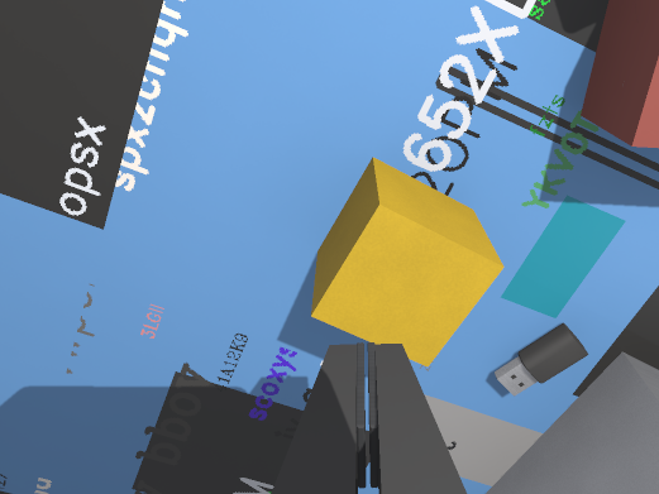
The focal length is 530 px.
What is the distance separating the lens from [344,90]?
0.535 feet

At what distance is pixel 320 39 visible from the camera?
0.513ft

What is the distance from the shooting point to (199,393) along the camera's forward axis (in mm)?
222

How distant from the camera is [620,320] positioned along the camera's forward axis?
0.200 meters

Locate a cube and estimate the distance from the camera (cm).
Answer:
(402,264), 14.6 cm

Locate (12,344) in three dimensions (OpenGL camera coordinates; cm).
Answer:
(-12.1, -3.7, -21.2)

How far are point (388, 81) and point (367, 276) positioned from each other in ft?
0.201

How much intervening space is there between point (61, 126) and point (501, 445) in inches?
8.34

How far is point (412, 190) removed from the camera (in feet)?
0.536

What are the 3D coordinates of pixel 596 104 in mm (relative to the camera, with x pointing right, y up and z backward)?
(80, 43, -154)

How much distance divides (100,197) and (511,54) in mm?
141

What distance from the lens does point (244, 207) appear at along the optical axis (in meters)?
0.183

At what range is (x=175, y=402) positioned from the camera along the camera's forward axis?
22.4cm

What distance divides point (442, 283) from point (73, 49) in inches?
5.05

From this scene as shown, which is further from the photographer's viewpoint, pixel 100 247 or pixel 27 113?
pixel 100 247

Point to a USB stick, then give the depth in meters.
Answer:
(541,360), 0.197 meters

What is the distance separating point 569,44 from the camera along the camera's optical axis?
6.07 inches
